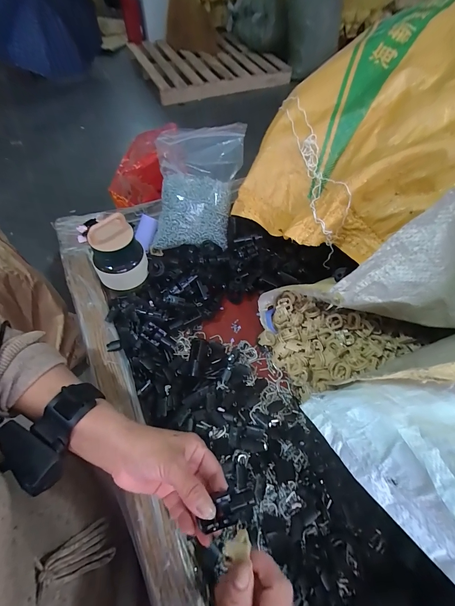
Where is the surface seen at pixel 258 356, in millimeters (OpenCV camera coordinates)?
(47, 81, 419)

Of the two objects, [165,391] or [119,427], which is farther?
[165,391]

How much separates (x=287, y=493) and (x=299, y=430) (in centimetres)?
7.2

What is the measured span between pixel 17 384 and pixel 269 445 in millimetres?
289

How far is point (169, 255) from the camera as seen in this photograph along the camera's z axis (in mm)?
496

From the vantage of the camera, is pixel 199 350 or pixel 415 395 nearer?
pixel 415 395

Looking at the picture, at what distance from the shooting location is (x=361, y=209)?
0.393 m

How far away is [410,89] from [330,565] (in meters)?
0.599

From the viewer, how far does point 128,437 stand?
0.260 metres

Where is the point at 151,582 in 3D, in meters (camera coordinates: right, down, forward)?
(-0.075, 0.278, 0.274)

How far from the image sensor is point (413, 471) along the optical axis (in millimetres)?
243

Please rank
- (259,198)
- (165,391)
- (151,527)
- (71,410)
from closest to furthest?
(71,410)
(151,527)
(165,391)
(259,198)

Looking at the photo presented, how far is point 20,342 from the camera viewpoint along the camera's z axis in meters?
0.289

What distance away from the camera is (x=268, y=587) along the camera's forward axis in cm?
19.3

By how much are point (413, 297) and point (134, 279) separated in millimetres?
370

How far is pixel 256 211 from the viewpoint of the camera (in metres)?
0.443

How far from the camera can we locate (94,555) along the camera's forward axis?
0.984ft

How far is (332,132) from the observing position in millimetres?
419

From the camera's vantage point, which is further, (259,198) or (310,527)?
(259,198)

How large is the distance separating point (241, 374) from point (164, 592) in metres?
0.234

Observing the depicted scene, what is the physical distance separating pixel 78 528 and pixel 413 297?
451 millimetres

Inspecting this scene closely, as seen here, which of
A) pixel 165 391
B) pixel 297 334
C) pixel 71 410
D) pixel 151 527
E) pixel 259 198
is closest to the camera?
pixel 71 410

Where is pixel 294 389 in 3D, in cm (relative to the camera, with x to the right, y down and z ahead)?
(9.6, 12.6, 39.9)
